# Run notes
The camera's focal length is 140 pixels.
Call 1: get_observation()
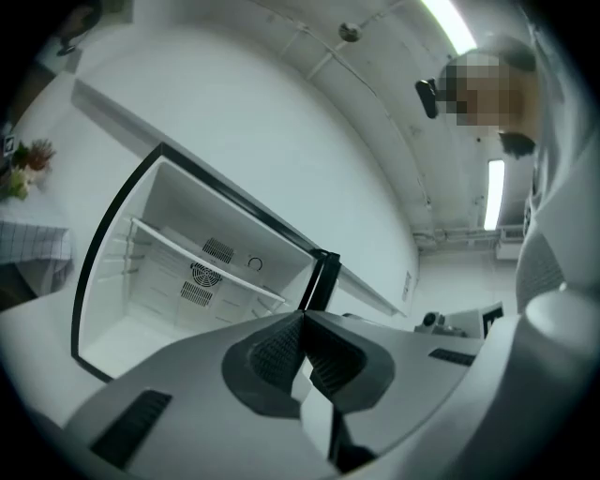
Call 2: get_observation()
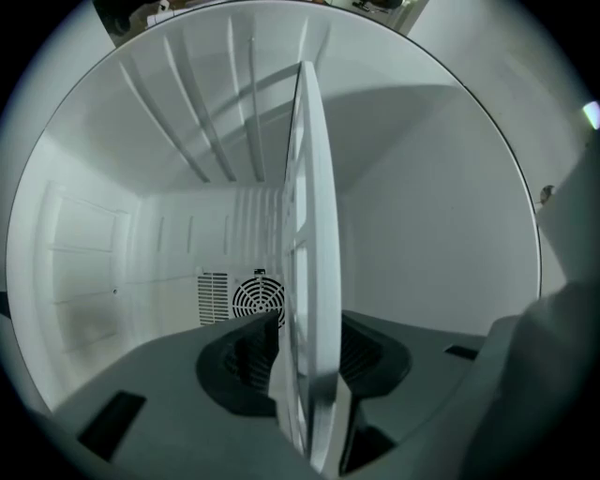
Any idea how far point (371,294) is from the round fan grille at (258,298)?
14.8 cm
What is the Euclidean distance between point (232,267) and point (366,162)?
22.1 cm
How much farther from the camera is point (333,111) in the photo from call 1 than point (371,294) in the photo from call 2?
113.2 cm
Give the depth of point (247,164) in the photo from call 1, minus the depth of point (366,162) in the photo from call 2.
62.7 cm
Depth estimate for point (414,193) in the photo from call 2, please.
10.4 cm
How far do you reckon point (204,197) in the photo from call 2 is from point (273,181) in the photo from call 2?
11.4 cm
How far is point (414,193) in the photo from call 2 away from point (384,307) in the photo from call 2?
12.5 cm
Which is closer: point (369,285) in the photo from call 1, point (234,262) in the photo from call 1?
point (234,262) in the photo from call 1
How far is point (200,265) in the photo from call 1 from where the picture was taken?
35.2 cm
